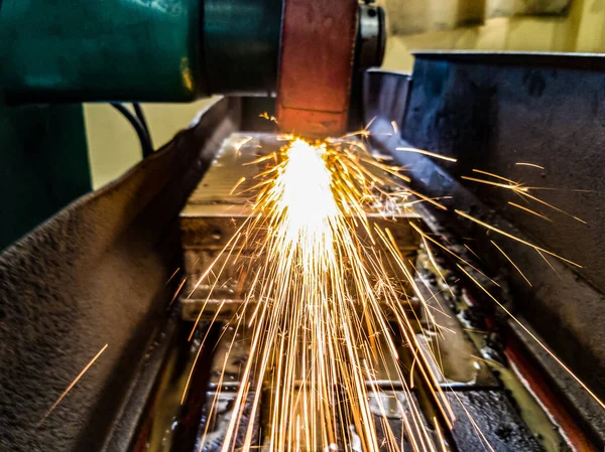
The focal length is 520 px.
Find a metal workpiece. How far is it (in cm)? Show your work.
Pixel: (227, 219)
Opposite edges: (183, 246), (412, 211)
Apparent size = √((412 - 183)² + (246 - 211)²) = 232 px
Actual size ≈ 18.0 cm
Depth = focal length · actual size / apparent size = 520 · 18.0 / 232 = 40.3 cm
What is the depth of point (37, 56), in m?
0.36
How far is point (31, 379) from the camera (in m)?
0.29
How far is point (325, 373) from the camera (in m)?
0.35
